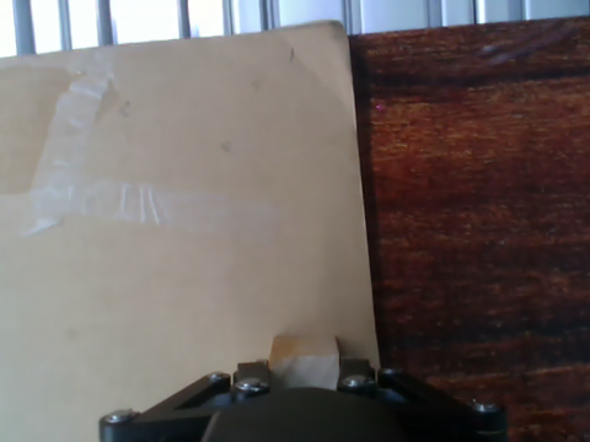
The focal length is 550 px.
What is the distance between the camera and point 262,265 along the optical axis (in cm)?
27.4

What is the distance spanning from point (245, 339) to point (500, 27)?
19.8cm

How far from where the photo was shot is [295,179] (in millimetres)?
270

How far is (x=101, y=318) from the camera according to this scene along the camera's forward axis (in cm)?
27.6

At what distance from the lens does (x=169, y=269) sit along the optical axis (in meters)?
0.274

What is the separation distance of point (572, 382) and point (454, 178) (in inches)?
4.77

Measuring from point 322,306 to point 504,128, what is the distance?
4.97 inches

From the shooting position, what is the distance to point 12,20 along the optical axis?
27.6 centimetres

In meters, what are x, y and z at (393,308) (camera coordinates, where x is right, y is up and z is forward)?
(0.050, -0.045, 0.280)

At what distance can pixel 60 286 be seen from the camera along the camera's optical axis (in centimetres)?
27.6

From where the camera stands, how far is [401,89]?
27.2 cm

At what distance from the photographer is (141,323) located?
0.906ft

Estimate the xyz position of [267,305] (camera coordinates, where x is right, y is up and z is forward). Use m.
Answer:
(-0.014, -0.042, 0.275)

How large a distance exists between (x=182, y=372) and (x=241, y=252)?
6.7 centimetres

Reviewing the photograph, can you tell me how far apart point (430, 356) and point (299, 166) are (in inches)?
4.63

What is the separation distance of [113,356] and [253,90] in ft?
0.484

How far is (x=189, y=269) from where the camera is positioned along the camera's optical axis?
274 millimetres

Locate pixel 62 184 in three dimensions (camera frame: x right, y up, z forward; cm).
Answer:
(-11.2, 1.7, 27.2)
